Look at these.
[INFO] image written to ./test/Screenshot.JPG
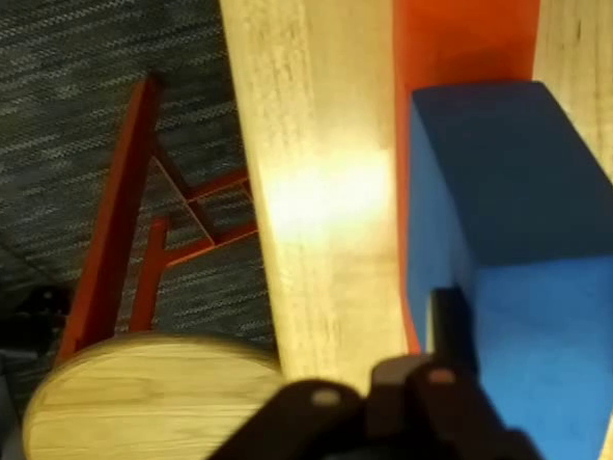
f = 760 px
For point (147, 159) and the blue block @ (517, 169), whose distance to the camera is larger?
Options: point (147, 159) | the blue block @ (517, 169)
point (147, 159)
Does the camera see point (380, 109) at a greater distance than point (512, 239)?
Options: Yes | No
Yes
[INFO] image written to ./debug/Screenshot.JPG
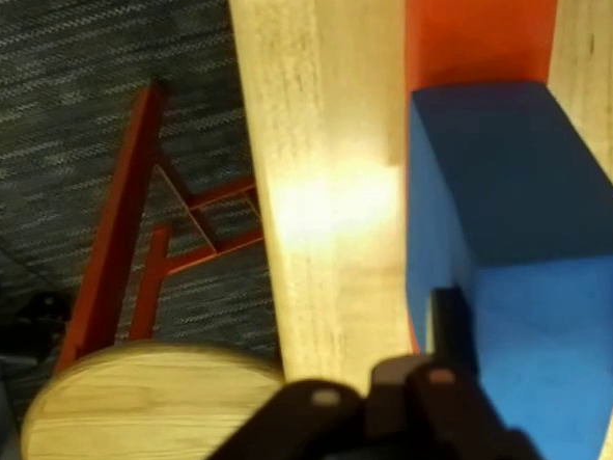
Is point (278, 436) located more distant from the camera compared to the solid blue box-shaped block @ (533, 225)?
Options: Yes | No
No
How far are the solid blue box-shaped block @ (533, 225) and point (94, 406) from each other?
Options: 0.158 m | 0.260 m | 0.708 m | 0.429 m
0.708 m
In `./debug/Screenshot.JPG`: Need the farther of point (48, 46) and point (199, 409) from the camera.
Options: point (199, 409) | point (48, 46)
point (48, 46)
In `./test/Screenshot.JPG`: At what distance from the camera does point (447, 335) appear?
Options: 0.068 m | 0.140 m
0.140 m
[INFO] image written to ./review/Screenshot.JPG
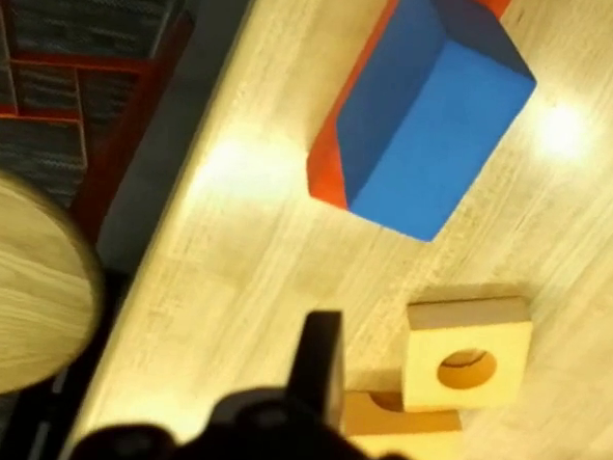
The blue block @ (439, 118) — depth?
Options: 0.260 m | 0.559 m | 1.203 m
0.260 m
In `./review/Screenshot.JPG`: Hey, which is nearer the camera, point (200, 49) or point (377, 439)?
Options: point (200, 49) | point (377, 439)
point (377, 439)
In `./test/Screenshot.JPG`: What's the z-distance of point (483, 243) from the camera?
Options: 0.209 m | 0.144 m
0.144 m
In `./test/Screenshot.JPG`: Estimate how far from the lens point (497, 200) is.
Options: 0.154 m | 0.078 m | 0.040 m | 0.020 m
0.154 m
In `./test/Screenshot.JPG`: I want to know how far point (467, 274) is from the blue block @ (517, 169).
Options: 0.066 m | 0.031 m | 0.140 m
0.031 m
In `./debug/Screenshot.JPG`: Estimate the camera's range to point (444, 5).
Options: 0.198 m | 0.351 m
0.198 m
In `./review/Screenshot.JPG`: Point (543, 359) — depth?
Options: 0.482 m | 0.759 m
0.482 m
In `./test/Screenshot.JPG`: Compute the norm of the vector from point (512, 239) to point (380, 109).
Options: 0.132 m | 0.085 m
0.132 m
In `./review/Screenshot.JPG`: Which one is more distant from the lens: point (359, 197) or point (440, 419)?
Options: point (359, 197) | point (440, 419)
point (440, 419)
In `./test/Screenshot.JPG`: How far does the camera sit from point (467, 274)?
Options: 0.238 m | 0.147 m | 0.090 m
0.147 m
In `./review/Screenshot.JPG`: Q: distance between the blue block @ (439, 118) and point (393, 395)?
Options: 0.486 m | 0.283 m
0.283 m
